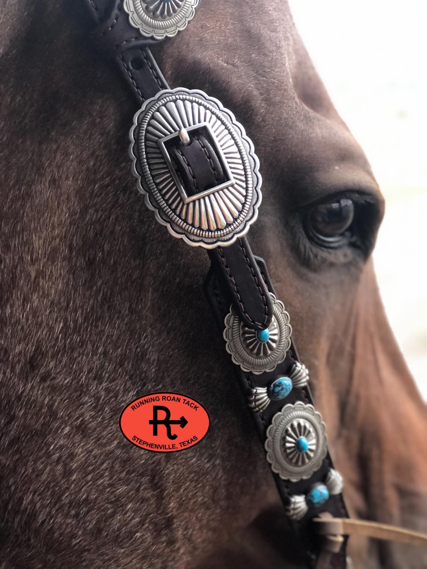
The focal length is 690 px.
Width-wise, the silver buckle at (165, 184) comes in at 6.1 cm.
